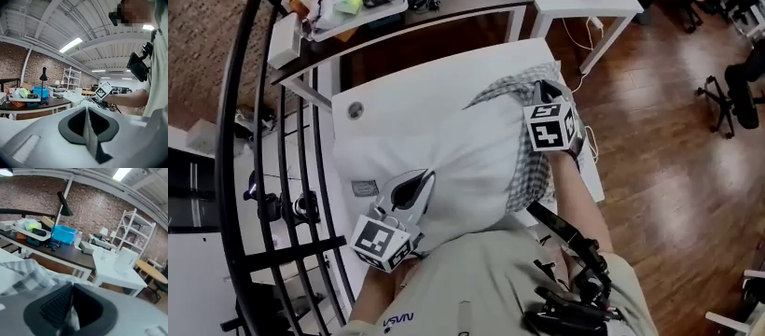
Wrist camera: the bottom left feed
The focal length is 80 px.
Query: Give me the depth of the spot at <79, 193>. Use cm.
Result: 223.8 cm.
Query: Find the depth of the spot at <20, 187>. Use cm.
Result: 195.3 cm.
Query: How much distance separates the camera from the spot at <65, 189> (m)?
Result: 2.168 m.
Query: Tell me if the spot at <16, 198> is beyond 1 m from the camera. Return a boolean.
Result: True
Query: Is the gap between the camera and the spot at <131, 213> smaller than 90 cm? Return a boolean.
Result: False
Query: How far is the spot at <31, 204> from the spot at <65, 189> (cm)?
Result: 147.5 cm.
